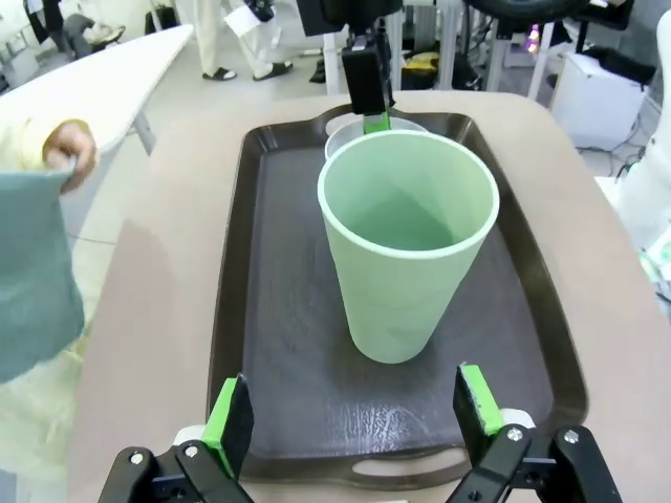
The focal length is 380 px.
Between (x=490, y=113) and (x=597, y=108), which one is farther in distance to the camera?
(x=597, y=108)

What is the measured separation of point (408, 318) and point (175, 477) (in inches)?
5.97

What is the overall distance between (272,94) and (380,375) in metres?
2.30

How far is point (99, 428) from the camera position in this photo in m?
0.26

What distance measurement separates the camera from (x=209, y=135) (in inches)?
19.28

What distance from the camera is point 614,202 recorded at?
536 mm

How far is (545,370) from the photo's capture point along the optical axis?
27.4 centimetres

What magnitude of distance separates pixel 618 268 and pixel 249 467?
0.40 metres

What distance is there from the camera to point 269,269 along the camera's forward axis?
0.35m

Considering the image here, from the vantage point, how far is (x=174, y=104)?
91.03 inches

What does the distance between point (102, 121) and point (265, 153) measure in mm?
408

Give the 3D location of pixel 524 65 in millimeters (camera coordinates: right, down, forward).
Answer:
(1444, -1453, 2370)

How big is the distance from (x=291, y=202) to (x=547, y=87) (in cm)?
261.2

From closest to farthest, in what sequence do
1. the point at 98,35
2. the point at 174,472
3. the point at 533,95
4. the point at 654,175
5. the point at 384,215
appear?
the point at 174,472, the point at 384,215, the point at 654,175, the point at 533,95, the point at 98,35

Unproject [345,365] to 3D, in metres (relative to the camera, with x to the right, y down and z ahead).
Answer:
(0.009, 0.084, 0.290)

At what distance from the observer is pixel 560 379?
25.9 centimetres

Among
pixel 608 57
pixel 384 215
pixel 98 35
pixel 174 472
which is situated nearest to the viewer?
pixel 174 472

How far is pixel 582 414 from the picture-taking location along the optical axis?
0.23 m

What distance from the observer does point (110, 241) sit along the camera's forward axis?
1.55 meters

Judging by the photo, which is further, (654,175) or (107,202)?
(107,202)

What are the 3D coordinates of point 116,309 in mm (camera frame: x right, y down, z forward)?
(-214, 51, 332)

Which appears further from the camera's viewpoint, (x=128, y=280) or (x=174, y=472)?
(x=128, y=280)

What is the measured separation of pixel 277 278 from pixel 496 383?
0.689ft
